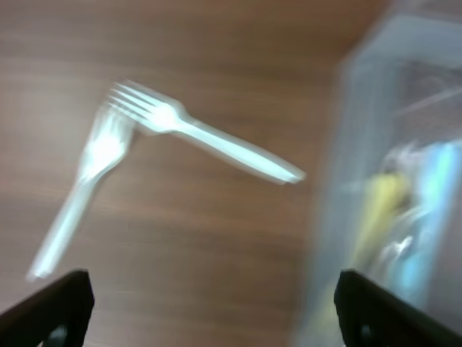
<question>To bring the long fork at pixel [82, 197] within the gripper's grasp, should the gripper travel toward the camera image's left side?
A. no
B. yes</question>
<answer>B</answer>
<question>If I tell you to grab whichever is farther right in the image, which do you take, the long fork at pixel [82, 197] or the angled fork at pixel [208, 140]?
A. the long fork
B. the angled fork</question>
<answer>B</answer>
<question>In a coordinate system for this image where y increases upward, would the angled fork at pixel [208, 140] get a higher y value than the long fork at pixel [82, 197]?
A. no
B. yes</question>
<answer>B</answer>
